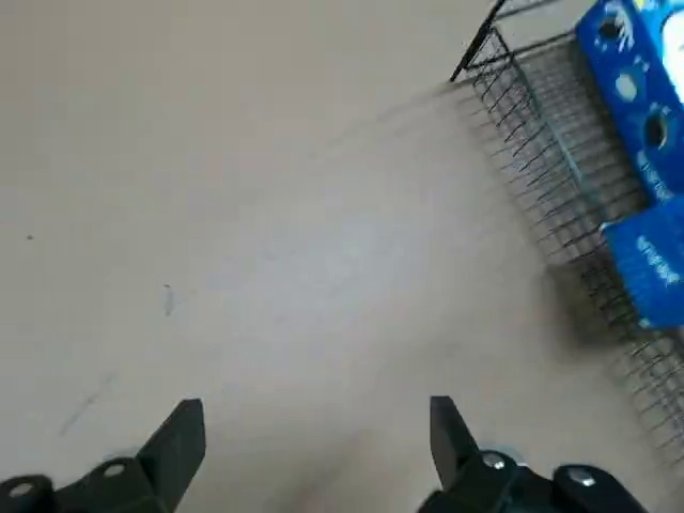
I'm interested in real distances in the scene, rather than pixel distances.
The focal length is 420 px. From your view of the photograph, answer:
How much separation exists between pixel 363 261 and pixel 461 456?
0.189 meters

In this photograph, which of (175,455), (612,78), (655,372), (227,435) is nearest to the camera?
(175,455)

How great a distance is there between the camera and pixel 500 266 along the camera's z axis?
0.299 m

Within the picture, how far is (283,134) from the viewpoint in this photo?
0.302 metres

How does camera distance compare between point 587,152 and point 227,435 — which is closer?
point 227,435

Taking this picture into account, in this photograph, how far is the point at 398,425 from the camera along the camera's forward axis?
0.867 feet

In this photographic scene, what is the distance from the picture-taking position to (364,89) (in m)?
0.319

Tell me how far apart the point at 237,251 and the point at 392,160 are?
5.16 inches

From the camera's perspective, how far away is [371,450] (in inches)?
10.19

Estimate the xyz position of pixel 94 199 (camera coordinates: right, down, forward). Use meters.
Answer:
(-0.166, -0.039, 0.273)

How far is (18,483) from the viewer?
0.304 feet

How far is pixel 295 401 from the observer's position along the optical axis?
26.0 cm

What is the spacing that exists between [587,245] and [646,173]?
0.235 ft

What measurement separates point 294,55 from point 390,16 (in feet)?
0.295

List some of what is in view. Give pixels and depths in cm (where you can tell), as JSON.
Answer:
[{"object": "blue packets", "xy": [640, 107], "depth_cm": 30.4}, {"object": "mesh", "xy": [545, 160]}]

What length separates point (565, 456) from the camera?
0.273 meters

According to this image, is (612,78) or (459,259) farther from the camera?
(612,78)

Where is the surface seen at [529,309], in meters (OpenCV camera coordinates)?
(0.133, 0.036, 0.294)
